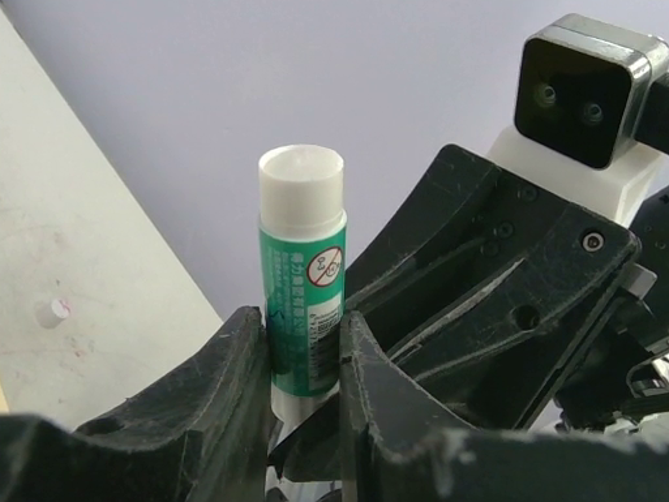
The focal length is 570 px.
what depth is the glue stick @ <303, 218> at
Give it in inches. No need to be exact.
5 in

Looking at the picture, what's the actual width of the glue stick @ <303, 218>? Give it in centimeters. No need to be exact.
2 cm

